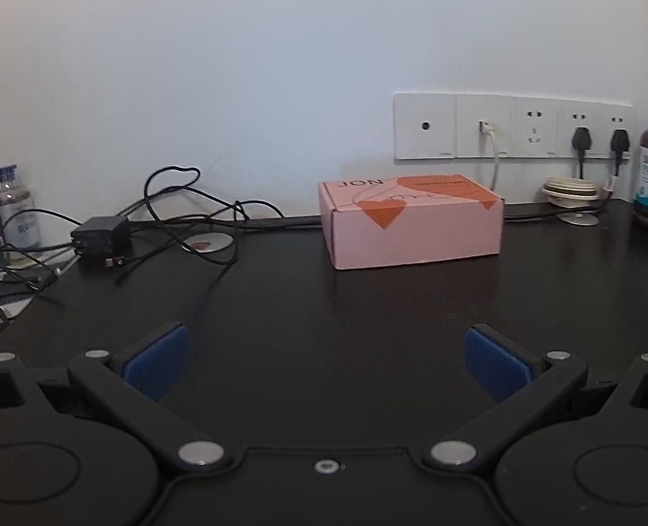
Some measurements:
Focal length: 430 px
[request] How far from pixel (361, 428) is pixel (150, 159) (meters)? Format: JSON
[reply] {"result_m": 0.476}
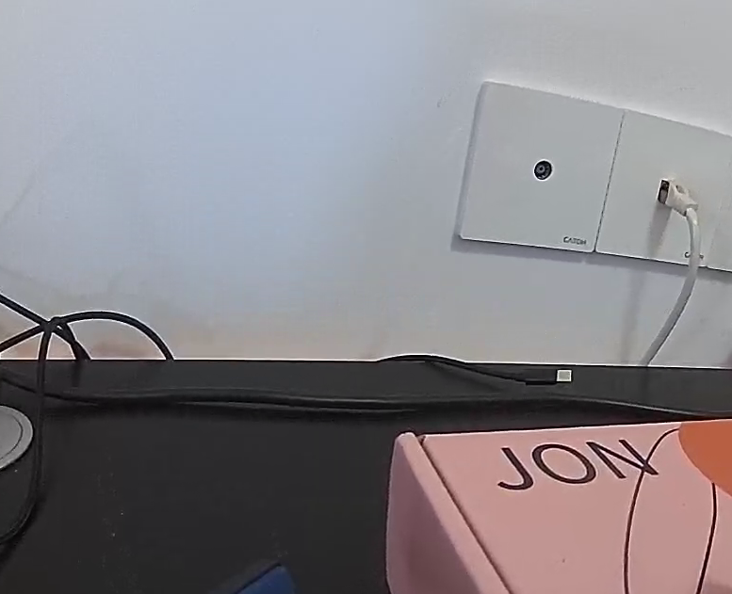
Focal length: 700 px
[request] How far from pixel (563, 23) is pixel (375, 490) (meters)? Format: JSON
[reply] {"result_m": 0.273}
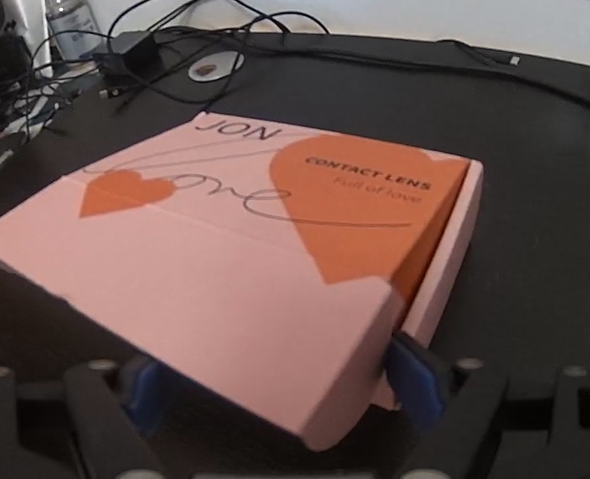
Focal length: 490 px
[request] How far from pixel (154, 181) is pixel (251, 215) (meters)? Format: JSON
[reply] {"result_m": 0.048}
